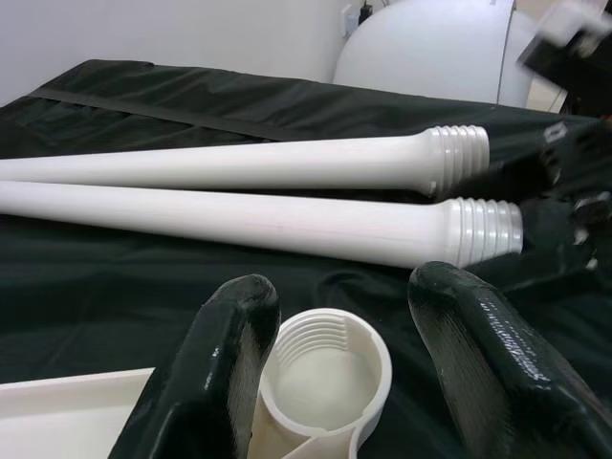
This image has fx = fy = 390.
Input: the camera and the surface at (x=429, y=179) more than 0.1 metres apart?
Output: yes
